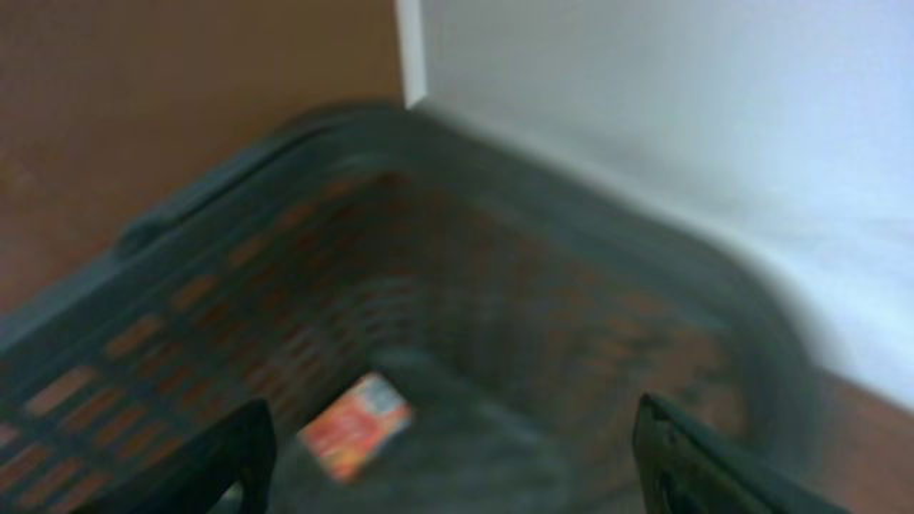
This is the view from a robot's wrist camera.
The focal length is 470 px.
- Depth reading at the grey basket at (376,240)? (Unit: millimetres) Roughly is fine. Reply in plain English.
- The grey basket at (376,240) is at a depth of 337 mm.
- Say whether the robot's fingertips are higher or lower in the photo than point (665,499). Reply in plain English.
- The robot's fingertips are higher in the photo.
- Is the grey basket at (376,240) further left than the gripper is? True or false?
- True
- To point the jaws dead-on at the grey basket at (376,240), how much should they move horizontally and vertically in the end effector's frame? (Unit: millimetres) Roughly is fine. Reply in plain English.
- The sideways and vertical offset from the gripper's axis to the grey basket at (376,240) is 59 mm left and 65 mm down.
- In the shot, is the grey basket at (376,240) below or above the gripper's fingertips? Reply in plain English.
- In the shot, the grey basket at (376,240) is above the gripper's fingertips.
